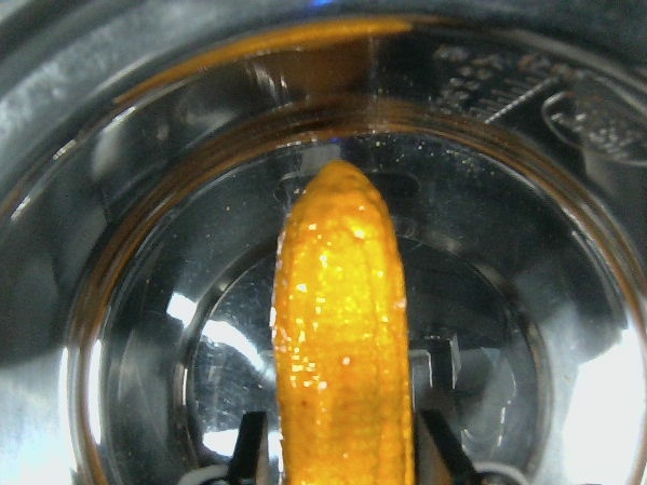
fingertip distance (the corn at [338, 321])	5.6 centimetres
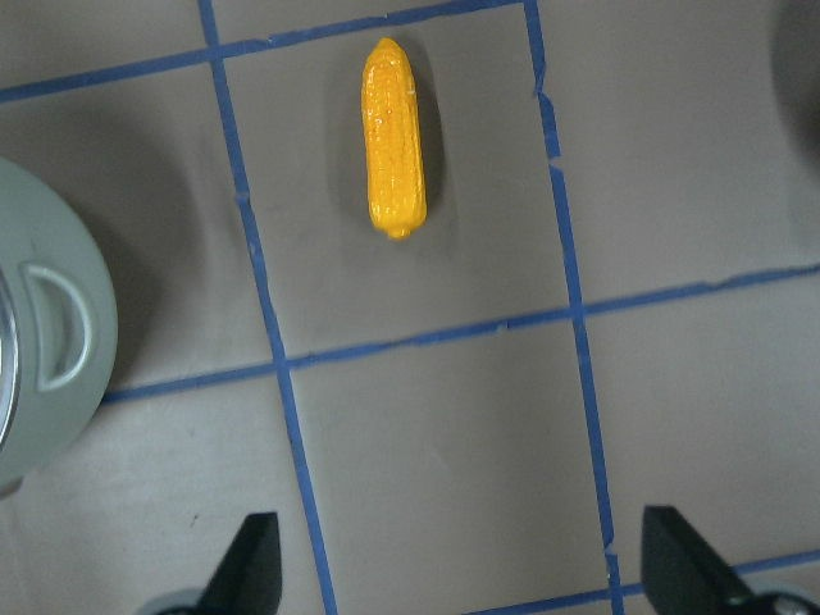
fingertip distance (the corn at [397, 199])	28.6 centimetres
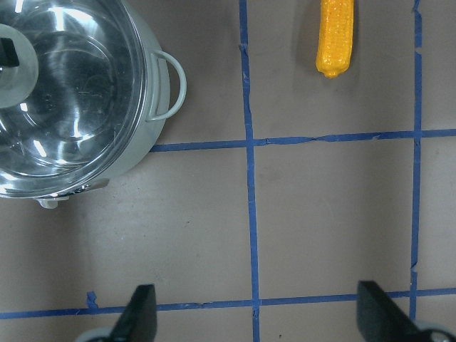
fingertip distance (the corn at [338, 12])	37.4 centimetres
